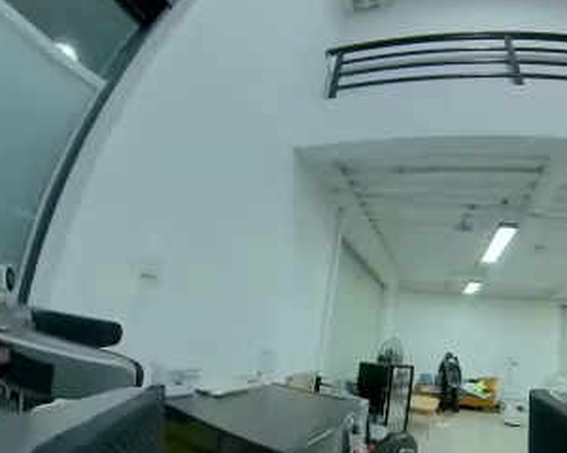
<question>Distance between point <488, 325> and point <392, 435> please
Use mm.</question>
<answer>Looks like 5786 millimetres.</answer>
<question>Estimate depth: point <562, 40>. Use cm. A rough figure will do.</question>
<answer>152 centimetres from the camera.</answer>
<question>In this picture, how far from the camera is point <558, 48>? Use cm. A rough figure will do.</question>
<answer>154 centimetres or so.</answer>
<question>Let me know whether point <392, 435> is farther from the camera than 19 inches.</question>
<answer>yep</answer>
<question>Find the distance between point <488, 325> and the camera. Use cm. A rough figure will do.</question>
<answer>I'd say 492 centimetres.</answer>
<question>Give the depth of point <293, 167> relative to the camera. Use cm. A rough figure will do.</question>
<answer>Somewhere near 221 centimetres.</answer>
